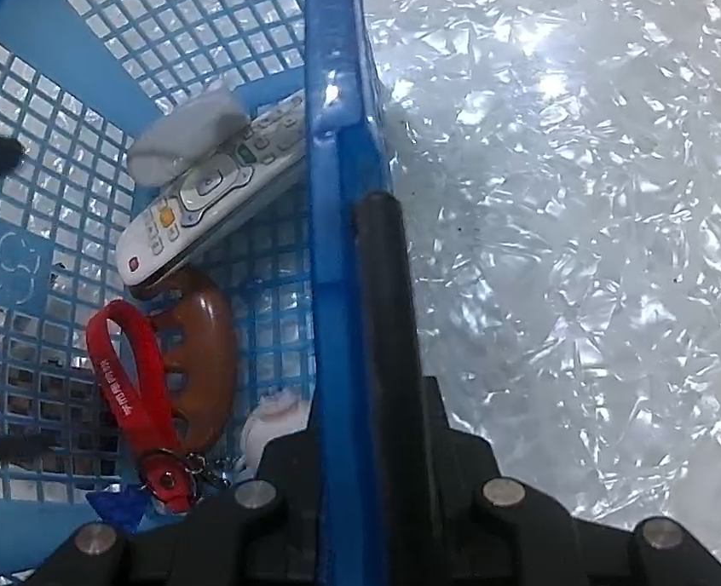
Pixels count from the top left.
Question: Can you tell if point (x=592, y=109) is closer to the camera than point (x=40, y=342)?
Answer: no

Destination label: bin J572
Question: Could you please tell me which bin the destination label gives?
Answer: The destination label gives bin J572.

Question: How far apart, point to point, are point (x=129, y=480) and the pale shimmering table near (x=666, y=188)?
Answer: 26.8 centimetres

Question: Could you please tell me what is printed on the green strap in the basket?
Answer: The strap is red, with small white lettering.

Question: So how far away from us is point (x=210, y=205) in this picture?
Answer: 21.2 centimetres

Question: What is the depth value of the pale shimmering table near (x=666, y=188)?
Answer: 19.5 centimetres

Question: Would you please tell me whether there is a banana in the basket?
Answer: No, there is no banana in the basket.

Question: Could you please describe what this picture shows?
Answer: A dark gripper is at the rim of a blue plastic basket holding a remote control, a red strap and a few other small items, on a shiny, pale surface.

